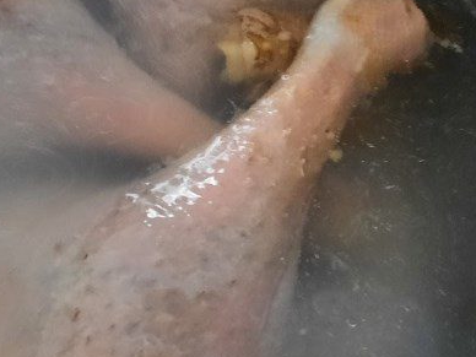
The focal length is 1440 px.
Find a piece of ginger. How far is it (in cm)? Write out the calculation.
Location: (259, 44)
Opposite edges: (222, 71), (301, 17)
Apparent size = √((301 − 222)² + (71 − 17)²) = 96 px
Real size ≈ 2.5 cm
Distance = focal length × real size ÷ apparent size = 1440 × 2.5 ÷ 96 = 37.5 cm
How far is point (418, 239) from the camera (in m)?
0.371
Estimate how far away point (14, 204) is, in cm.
35.7
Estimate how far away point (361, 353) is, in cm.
35.3
